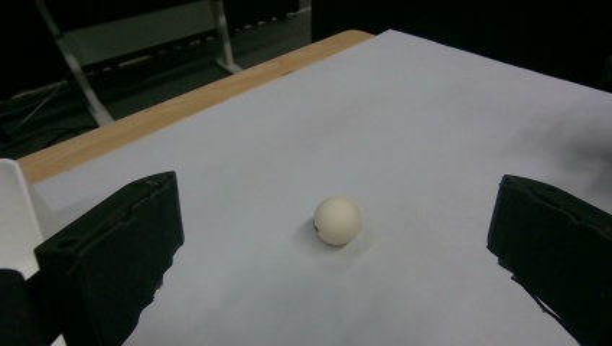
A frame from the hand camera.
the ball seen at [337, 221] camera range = 24.7 cm.
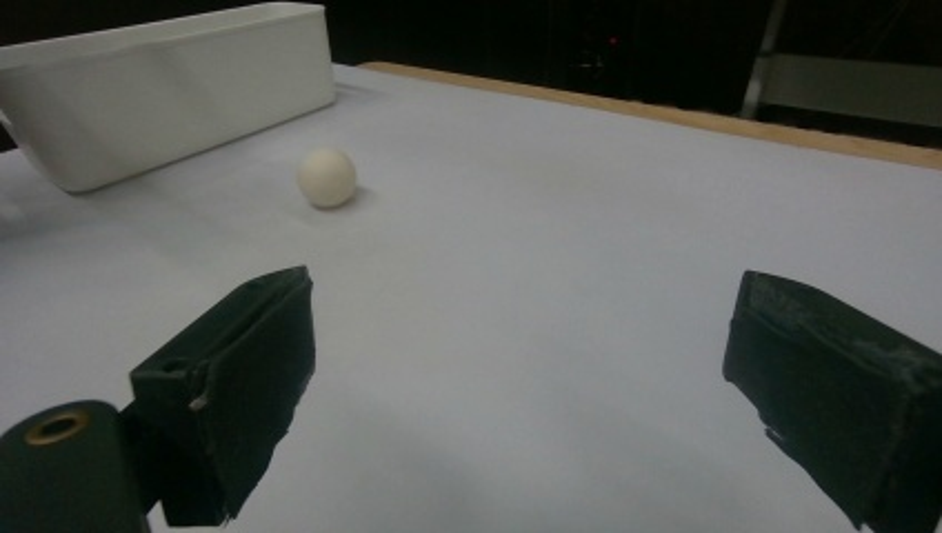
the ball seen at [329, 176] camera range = 31.7 cm.
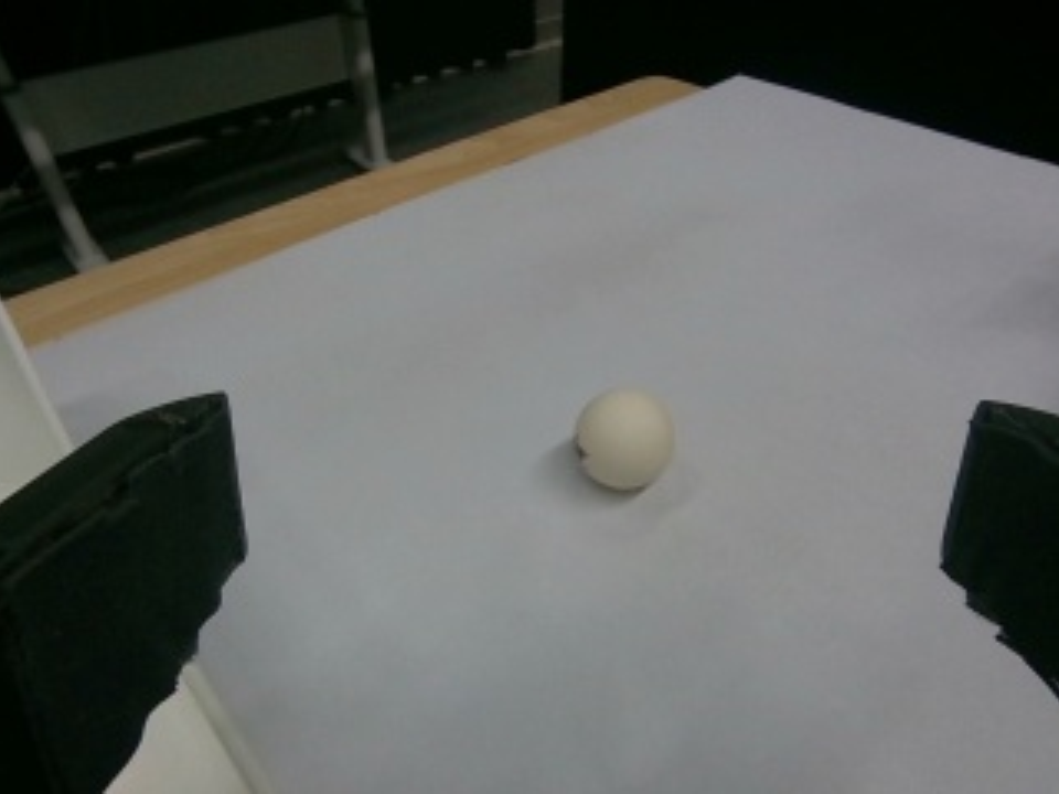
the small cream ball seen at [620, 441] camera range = 27.2 cm.
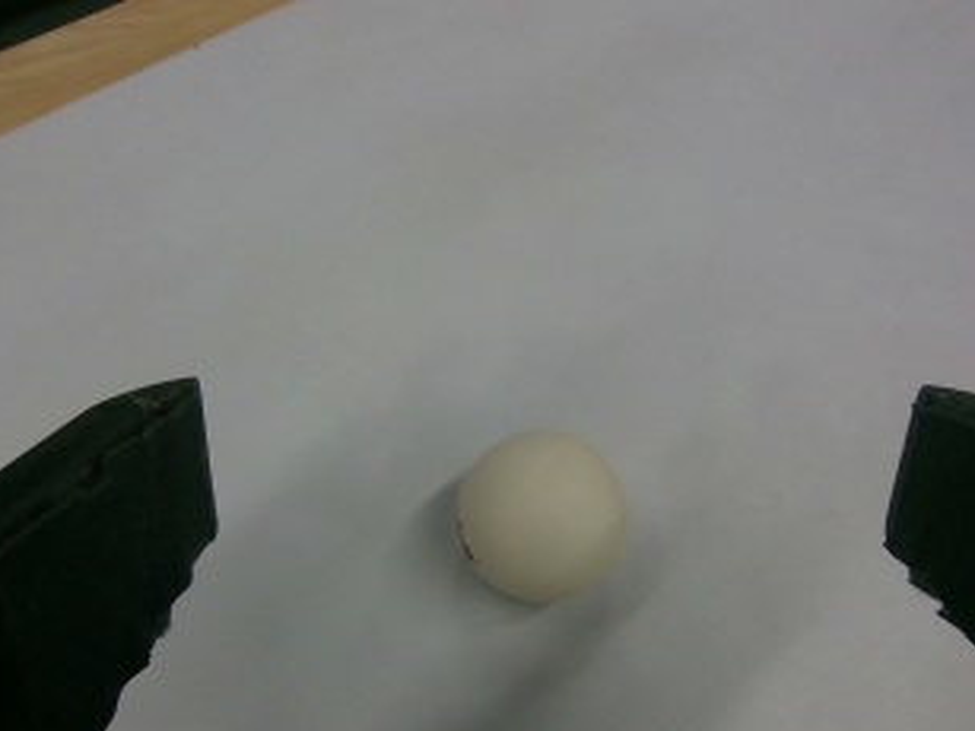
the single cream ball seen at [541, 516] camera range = 15.0 cm.
